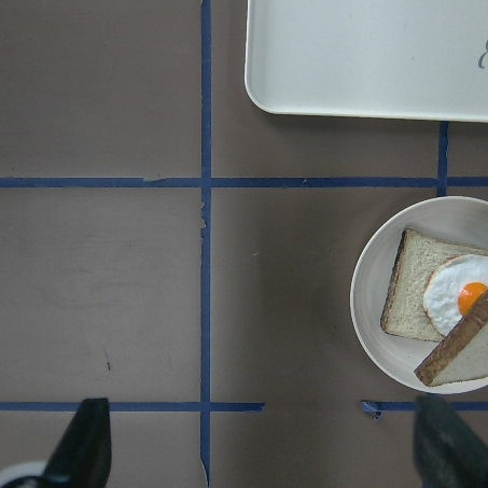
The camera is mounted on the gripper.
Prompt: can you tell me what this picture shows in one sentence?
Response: a top-down view of a brownish-grey surface marked with a grid of blue tape, with a white tray at the top, a plate of bread and a fried egg on the right, and dark gripper fingers at the bottom.

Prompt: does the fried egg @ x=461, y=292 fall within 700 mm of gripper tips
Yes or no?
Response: yes

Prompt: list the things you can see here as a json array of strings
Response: ["white tray", "white plate", "slices of bread", "fried egg", "blue tape", "gripper fingers", "partly visible white object in the bottom left corner", "brownish-grey surface"]

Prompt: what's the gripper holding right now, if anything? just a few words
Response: nothing, it's empty

